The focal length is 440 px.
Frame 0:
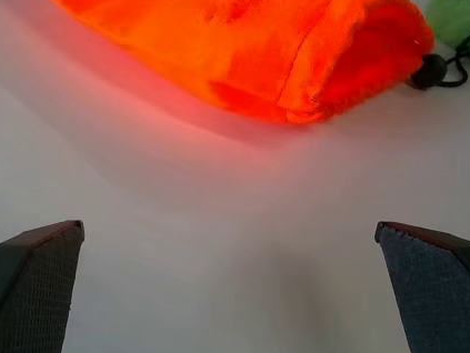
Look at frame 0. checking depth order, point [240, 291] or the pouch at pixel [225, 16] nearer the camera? point [240, 291]
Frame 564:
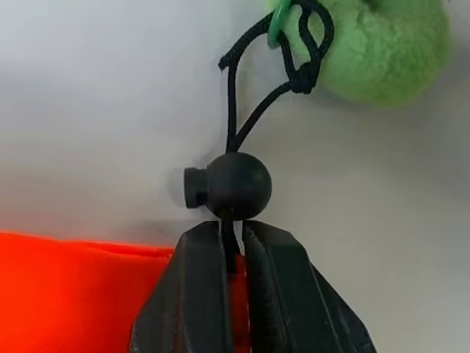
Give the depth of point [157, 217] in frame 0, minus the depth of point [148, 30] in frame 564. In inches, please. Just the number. 1.0
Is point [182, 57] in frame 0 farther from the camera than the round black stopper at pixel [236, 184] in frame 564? Yes.
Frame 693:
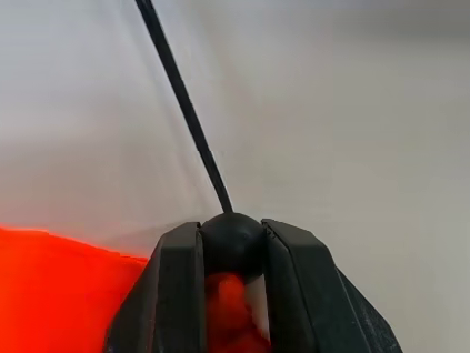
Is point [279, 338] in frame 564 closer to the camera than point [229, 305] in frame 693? Yes.
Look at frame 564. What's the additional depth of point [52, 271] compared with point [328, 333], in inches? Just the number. 0.8
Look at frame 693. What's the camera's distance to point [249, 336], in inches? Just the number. 3.4
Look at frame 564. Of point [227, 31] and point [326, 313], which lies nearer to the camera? point [326, 313]
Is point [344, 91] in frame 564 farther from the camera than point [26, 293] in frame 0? Yes.
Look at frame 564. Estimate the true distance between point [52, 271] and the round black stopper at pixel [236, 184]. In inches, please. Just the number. 1.7
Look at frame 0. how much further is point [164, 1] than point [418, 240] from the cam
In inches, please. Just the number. 3.4
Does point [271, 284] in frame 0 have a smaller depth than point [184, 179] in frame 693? No.
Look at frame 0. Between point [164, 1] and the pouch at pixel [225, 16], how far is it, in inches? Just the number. 1.2
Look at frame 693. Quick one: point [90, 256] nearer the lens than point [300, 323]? No.
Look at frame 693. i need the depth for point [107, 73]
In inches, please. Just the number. 5.0
